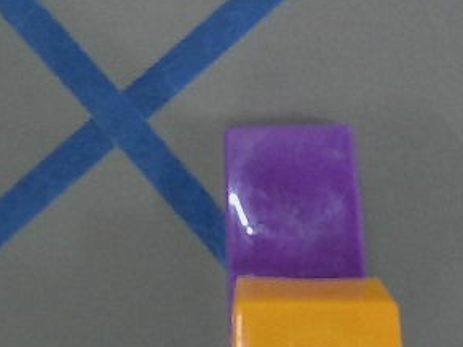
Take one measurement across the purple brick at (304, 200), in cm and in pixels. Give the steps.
Actual span ≈ 3.1 cm
Edge pixels: (228, 203), (360, 199)
Span in the image = √((360 - 228)² + (203 - 199)²) = 132 px
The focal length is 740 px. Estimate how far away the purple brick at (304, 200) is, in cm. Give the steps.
Depth = focal length × actual span / span in the image = 740 × 3.1 / 132 = 17.4 cm
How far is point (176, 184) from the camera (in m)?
0.19
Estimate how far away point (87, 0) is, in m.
0.19
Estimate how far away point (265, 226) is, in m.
0.17
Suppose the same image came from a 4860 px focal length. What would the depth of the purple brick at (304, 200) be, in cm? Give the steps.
Depth = focal length × actual span / span in the image = 4860 × 3.1 / 132 = 114.1 cm
